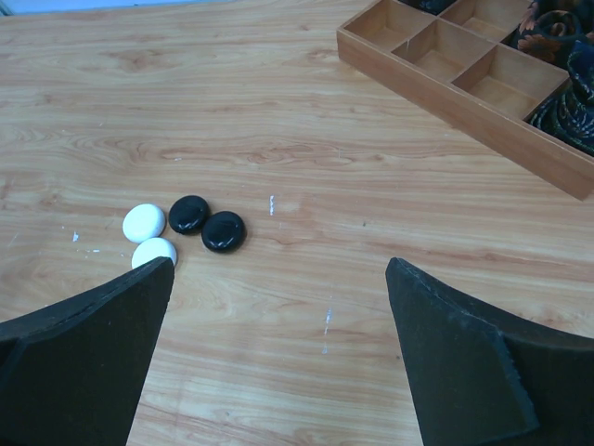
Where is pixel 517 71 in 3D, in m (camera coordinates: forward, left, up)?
(0.405, -0.253, 0.170)

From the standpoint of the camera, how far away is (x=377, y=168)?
16.33 inches

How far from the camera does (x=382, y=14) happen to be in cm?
49.0

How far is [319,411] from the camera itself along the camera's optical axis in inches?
12.14

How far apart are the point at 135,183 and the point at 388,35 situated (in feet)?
1.305

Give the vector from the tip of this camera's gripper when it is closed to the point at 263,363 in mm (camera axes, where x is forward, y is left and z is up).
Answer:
(187, 23, -114)

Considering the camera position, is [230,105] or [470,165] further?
[230,105]

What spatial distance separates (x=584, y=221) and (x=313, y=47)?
1.339 feet

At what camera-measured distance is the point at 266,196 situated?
0.425 meters

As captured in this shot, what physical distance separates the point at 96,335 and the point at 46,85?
27.53 inches

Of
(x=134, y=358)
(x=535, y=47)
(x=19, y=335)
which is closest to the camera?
(x=19, y=335)

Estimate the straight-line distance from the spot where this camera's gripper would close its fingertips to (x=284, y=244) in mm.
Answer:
241

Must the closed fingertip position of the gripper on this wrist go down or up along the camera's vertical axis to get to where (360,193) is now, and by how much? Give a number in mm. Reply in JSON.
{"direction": "up", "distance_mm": 49}

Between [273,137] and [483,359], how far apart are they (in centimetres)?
41.9

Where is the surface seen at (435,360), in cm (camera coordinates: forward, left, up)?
(10.2, -4.0, -4.0)

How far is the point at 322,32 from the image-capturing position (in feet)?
1.802

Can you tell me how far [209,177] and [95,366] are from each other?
14.85 inches

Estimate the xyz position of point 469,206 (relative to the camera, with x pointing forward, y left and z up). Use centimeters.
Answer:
(37.1, -18.1, 1.4)

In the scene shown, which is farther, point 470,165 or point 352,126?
point 352,126

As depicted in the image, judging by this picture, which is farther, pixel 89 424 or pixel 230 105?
pixel 230 105

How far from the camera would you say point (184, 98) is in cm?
53.5

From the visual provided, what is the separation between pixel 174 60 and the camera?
0.584 metres

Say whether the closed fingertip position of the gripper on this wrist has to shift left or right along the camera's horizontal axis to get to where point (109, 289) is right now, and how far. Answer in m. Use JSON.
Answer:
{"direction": "left", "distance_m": 0.048}

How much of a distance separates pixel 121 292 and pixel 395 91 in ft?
1.443

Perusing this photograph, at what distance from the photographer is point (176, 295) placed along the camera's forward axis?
1.264 feet

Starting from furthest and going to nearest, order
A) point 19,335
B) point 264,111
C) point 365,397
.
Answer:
point 264,111 > point 365,397 > point 19,335

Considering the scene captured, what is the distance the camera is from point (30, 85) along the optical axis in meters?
0.627
